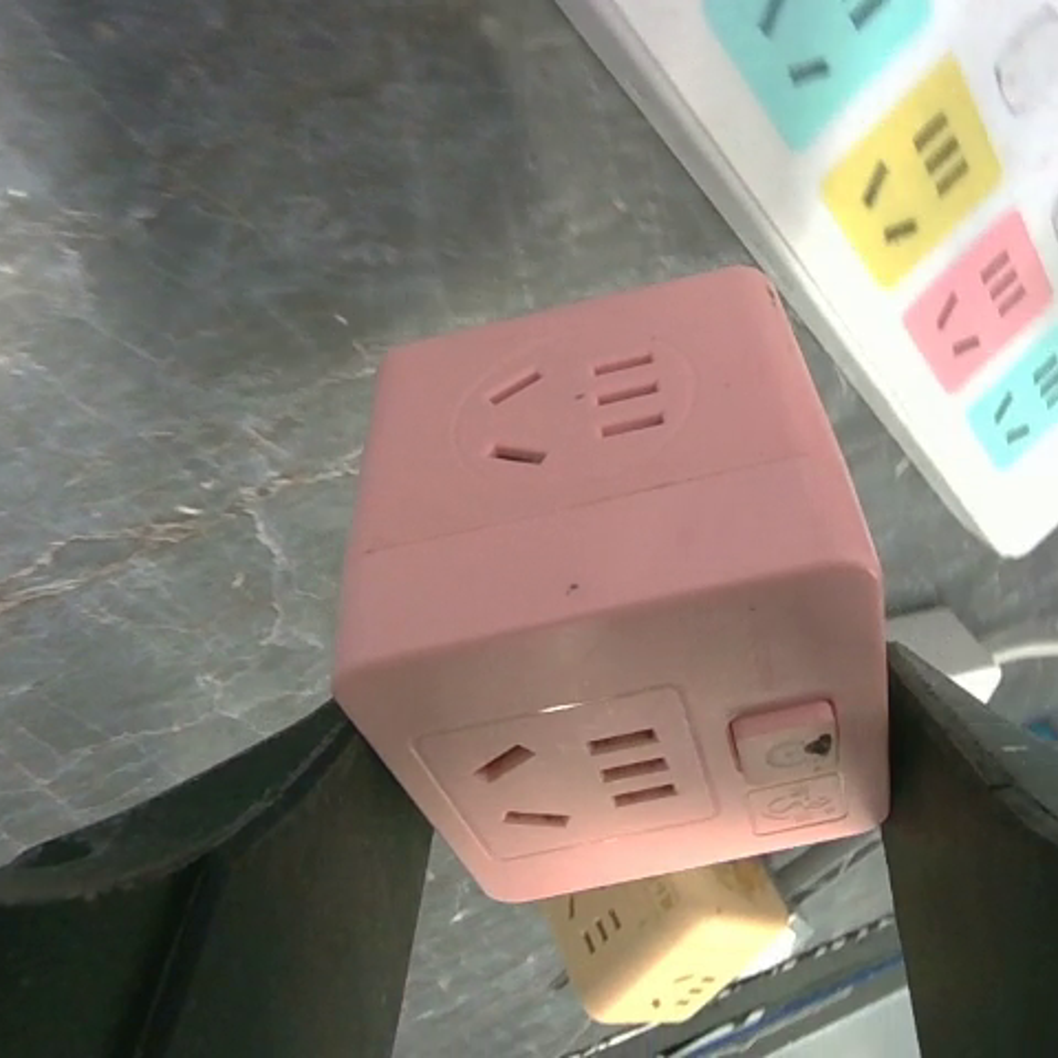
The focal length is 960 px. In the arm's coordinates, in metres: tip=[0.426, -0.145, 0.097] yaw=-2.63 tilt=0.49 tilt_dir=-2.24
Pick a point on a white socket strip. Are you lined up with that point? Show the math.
White socket strip: at (902, 137)
Where the gripper would land: (655, 651)
Gap right in the image ≈ 0.078 m
Gap up in the image ≈ 0.051 m
Image right, in the arm's axes = (cos(yaw), sin(yaw)) = (cos(-2.63), sin(-2.63)) = (-0.872, -0.490)
Image up, in the arm's axes = (-sin(yaw), cos(yaw)) = (0.490, -0.872)
Move = gap right × image right + gap up × image up = 0.078 × (-0.872, -0.490) + 0.051 × (0.490, -0.872) = (-0.043, -0.083) m
Target = tip + move = (0.426, -0.145) + (-0.043, -0.083) = (0.383, -0.228) m
Distance to move = √((-0.043)² + (-0.083)²) = 0.093 m
Lined up (within 0.02 m)? 0.093 ≥ 0.02, so no
